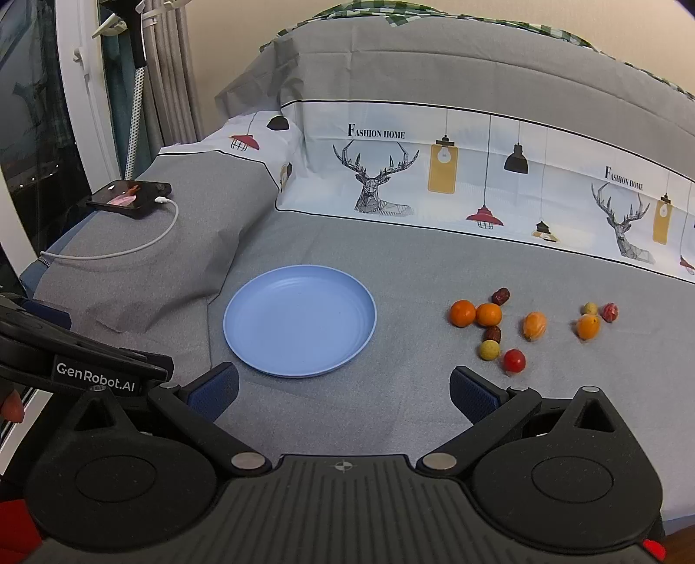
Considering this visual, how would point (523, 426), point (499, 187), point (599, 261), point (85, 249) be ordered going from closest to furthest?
point (523, 426) → point (85, 249) → point (599, 261) → point (499, 187)

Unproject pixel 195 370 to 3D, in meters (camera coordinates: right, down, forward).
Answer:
(-0.171, 0.090, 0.332)

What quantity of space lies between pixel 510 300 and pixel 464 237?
0.561ft

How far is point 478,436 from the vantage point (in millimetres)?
66

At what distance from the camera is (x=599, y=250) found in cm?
53.3

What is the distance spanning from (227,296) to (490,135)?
0.608 meters

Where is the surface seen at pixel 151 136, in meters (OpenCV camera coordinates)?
(-0.586, -0.466, 0.769)

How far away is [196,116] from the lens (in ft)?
3.051

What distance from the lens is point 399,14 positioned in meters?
0.534

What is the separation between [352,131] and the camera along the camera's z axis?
0.661 meters

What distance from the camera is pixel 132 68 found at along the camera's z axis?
0.570 metres

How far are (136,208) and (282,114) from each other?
18.95 inches

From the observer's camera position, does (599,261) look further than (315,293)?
Yes

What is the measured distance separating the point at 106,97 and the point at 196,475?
1.138m

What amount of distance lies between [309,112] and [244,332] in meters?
0.528

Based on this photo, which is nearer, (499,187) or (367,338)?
(367,338)

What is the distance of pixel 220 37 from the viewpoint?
29.65 inches

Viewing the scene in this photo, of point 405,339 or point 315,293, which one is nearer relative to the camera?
point 405,339

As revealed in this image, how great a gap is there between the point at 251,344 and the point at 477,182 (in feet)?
1.832

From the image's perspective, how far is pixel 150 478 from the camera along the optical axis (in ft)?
0.148

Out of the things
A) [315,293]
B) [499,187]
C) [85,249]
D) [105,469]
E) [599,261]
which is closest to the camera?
[105,469]

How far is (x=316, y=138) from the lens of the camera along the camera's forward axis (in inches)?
26.98

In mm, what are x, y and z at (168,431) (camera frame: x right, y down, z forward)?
(-47, 37, 71)
